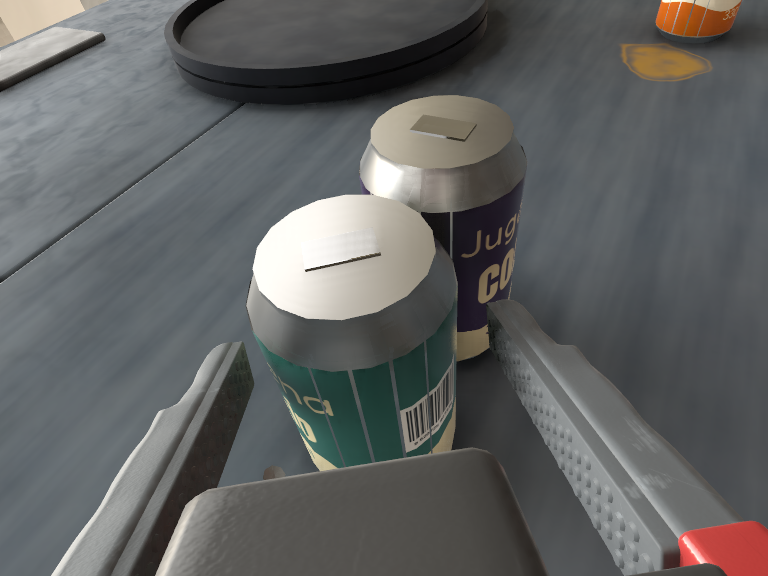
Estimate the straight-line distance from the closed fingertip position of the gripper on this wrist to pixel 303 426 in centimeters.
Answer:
3.8

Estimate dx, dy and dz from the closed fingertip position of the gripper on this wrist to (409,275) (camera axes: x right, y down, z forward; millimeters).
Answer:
(12, -22, -32)

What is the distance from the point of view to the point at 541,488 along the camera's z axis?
20.5 cm

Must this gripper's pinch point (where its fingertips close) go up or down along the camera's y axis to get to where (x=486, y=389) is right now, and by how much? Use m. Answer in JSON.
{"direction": "down", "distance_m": 0.030}

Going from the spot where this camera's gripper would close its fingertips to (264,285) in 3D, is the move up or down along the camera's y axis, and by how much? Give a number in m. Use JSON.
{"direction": "up", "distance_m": 0.020}

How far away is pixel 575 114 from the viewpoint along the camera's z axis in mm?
405

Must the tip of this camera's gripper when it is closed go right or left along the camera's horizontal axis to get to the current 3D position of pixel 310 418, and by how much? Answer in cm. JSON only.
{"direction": "left", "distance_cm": 1.9}

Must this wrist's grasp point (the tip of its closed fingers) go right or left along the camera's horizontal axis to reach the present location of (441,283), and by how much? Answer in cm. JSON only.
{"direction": "right", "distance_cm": 2.2}

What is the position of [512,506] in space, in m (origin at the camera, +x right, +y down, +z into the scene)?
(0.011, 0.018, 0.042)

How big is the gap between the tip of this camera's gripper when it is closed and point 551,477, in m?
0.10

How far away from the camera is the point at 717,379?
23.1 centimetres

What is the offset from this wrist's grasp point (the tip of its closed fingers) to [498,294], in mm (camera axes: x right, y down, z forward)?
(56, -16, 52)

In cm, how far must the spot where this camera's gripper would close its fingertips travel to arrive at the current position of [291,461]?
9.0

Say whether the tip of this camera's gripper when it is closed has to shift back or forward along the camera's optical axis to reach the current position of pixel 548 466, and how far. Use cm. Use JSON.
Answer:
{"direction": "forward", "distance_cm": 4.4}

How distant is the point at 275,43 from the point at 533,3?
0.31 metres

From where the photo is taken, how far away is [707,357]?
24.0 centimetres

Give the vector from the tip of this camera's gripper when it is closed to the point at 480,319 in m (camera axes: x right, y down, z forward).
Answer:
(0.049, -0.005, 0.055)

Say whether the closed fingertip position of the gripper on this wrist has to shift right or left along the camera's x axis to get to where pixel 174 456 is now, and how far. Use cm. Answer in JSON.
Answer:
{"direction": "left", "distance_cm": 4.1}

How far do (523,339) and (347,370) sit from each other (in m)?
0.05
